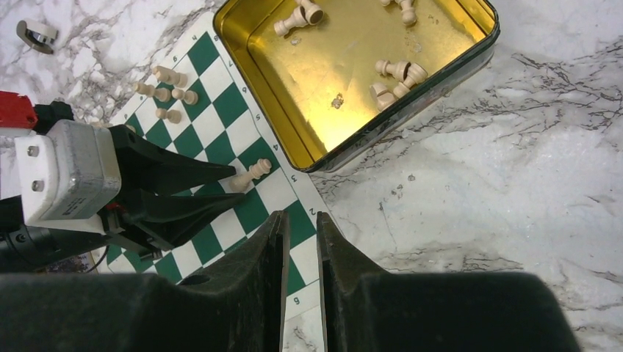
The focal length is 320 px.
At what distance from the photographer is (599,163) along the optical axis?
0.689 ft

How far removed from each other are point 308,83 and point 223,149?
0.119 meters

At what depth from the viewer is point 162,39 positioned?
39.1cm

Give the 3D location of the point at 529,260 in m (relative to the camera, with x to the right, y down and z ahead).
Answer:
(0.156, 0.060, 0.227)

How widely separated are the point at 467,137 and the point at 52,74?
0.608 m

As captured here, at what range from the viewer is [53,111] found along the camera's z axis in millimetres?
162

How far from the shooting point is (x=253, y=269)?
8.0 cm

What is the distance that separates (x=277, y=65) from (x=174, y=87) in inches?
5.81

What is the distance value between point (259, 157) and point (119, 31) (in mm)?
293

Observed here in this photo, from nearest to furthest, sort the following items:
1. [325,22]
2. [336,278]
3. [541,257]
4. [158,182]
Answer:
1. [336,278]
2. [541,257]
3. [158,182]
4. [325,22]

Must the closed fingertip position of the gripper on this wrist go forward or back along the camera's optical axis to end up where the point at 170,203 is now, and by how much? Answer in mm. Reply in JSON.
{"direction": "forward", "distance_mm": 89}

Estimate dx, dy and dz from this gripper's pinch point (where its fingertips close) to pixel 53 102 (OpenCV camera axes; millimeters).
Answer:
(-131, -59, 16)

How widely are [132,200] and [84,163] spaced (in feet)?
0.180

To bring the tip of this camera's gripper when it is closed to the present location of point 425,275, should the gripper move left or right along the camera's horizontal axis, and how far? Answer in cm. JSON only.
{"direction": "right", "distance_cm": 1.7}

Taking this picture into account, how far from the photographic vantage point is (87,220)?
189mm

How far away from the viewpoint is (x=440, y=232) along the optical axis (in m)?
0.253

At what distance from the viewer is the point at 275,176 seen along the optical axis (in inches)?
12.53

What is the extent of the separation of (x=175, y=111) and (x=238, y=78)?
0.307 ft

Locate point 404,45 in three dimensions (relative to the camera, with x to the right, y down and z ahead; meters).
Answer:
(0.075, -0.109, 0.261)

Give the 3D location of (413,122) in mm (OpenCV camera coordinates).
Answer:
(82, -45, 262)

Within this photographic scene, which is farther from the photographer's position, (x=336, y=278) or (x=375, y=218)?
(x=375, y=218)

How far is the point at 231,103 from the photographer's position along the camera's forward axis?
34.2 cm

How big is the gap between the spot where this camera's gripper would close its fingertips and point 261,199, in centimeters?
18.2

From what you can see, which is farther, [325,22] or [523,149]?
[325,22]

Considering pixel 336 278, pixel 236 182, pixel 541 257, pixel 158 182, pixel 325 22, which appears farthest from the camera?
pixel 236 182

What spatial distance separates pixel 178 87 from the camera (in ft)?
1.218

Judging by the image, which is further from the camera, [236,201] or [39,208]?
[236,201]
